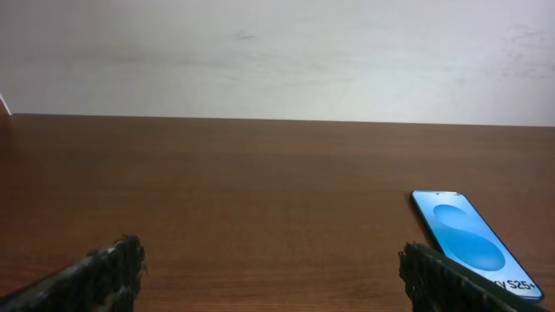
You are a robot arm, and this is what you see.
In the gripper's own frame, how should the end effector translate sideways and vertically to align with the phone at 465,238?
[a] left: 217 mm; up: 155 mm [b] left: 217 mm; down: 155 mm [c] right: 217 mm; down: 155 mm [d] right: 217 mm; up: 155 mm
c
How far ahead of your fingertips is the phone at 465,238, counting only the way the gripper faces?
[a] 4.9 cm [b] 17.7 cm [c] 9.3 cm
b
